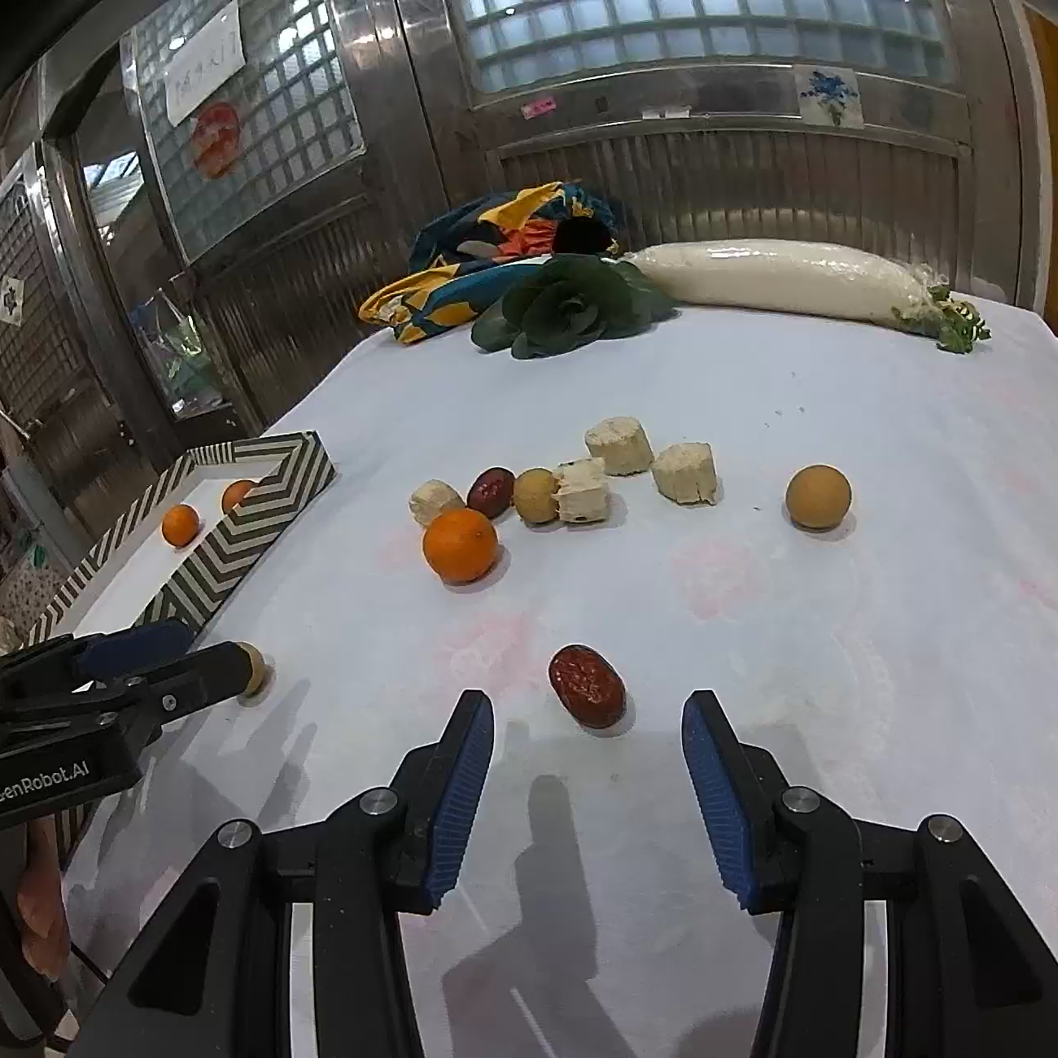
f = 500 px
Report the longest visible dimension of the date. ~3.0 cm
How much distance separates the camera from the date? ~15.0 cm
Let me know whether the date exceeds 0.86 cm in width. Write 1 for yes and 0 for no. 1
